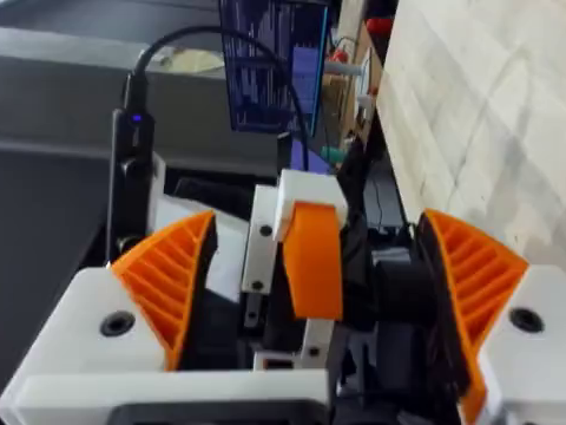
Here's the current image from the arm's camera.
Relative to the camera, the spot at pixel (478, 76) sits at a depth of 0.358 meters.
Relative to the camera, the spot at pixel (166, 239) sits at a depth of 0.157 meters.
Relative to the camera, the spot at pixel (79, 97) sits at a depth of 2.559 meters.
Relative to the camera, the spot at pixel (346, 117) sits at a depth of 1.603 meters.
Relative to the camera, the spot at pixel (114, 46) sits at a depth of 2.570 meters.
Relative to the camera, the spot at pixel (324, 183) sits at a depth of 0.227 meters.
